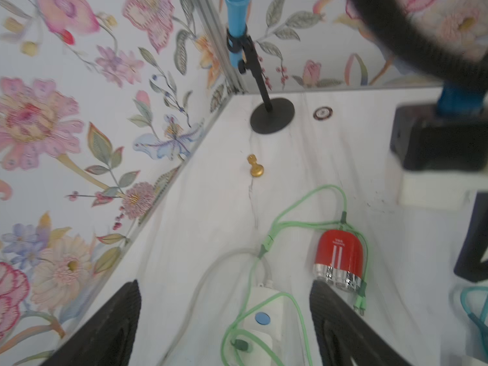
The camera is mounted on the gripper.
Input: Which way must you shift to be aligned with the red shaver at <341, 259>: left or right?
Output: Looks like right.
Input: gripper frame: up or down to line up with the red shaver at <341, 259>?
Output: Move the gripper down.
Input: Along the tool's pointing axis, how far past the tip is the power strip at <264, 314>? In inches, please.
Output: The power strip at <264, 314>: 4.4 in.
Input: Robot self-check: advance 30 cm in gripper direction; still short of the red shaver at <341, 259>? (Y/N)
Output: N.
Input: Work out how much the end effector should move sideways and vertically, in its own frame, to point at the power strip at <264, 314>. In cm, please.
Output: Move 4.9 cm right and 19.3 cm down.
